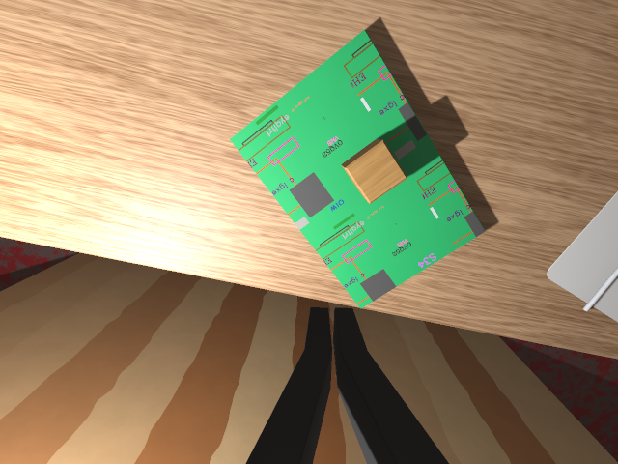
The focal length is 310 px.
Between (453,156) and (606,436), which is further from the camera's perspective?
(606,436)

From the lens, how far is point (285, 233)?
349 mm

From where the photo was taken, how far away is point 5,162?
1.082 ft

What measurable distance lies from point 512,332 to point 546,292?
62mm

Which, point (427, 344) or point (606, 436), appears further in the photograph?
point (606, 436)

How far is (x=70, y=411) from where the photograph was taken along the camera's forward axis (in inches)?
20.80

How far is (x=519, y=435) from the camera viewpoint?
2.265ft

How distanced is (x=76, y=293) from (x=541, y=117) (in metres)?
1.050

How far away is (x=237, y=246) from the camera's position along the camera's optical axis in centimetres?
35.4

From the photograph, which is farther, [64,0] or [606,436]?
[606,436]

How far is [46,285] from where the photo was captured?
83.7 cm

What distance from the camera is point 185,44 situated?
11.63 inches

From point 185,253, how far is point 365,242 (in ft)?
0.678

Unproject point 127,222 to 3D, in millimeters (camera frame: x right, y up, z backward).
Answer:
(-205, 10, -347)

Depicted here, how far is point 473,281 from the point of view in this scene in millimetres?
363

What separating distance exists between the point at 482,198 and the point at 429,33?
0.175 m

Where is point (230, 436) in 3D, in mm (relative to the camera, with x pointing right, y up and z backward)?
(-140, -363, -546)
